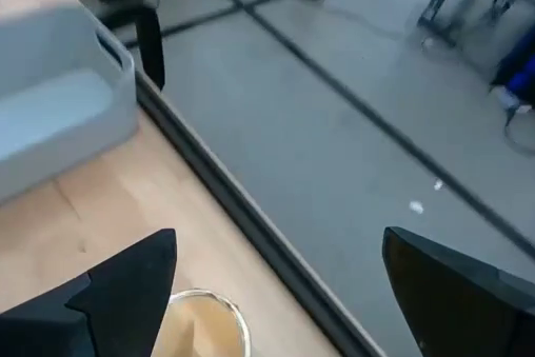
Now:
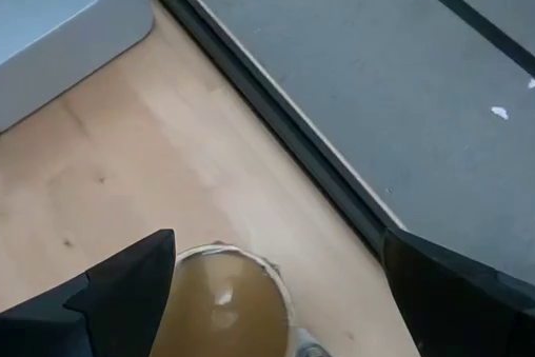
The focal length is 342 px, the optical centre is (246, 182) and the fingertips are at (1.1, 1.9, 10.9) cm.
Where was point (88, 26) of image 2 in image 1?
[88, 128]
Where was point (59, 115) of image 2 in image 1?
[49, 194]
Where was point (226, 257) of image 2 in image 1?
[204, 299]
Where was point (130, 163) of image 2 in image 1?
[110, 237]
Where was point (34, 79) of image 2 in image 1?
[35, 164]
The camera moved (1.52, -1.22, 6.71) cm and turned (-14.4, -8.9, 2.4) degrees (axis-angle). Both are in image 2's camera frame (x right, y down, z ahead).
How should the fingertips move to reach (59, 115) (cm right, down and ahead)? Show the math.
Same point in image 1: (49, 194)
Lens distortion: small
Corrected for the turn = (49, 194) rotated by (14.4, 8.9, -2.4) degrees = (110, 116)
Parallax in x = 110 - 59 = 51 px
Pixels from centre = 110 - 246 = -136 px
Depth = (focal length · move right - pixels from centre · move ahead) / parallax = (342 · 1.52 - (-136) · 6.71) / 51 = (519.84 - (-912.56)) / 51 = 1432.4 / 51 = 28.1 cm
Right of the camera ≈ -15.6 cm
Down from the camera ≈ -5.5 cm
Offset = (right, down, depth) - fingertips = (-15.6, -5.5, 28.1) - (1.1, 1.9, 10.9) = (-16.7, -7.4, 17.2) cm
Would the fingertips close on that exact spot? no
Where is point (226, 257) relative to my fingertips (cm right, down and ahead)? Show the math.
Same point in image 1: (204, 299)
Lens distortion: small
Corrected for the turn = (204, 299) rotated by (14.4, 8.9, -2.4) degrees = (261, 209)
Parallax in y = 209 - 257 = -48 px
Pixels from centre = 209 - 182 = 27 px
Depth = (focal length · move down - pixels from centre · move ahead) / parallax = (342 · (-1.22) - 27 · 6.71) / (-48) = (-417.24 - 181.17) / (-48) = -598.41 / (-48) = 12.5 cm
Right of the camera = (x - centre x) · depth / focal length = (226 - 246) · 12.5 / 342 = -0.7 cm
Down from the camera = (y - centre y) · depth / focal length = (257 - 182) · 12.5 / 342 = 2.7 cm
Offset = (right, down, depth) - fingertips = (-0.7, 2.7, 12.5) - (1.1, 1.9, 10.9) = (-1.8, 0.8, 1.6) cm
Would the fingertips close on that exact spot? maybe
